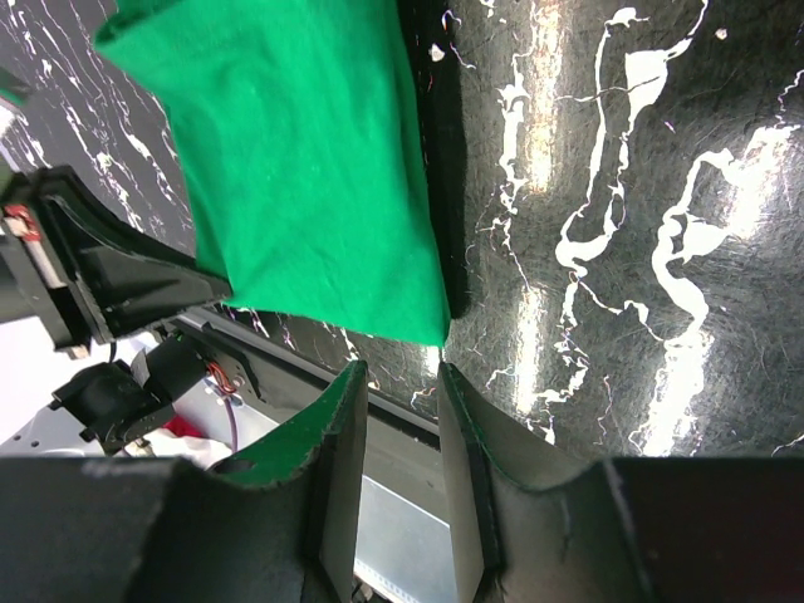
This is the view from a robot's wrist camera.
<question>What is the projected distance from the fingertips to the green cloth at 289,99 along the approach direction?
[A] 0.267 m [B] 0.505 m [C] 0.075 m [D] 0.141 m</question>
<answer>[D] 0.141 m</answer>
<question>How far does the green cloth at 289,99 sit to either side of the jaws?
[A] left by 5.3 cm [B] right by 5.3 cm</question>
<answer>[A] left by 5.3 cm</answer>
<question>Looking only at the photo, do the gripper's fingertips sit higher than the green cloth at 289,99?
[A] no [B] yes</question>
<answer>[A] no</answer>
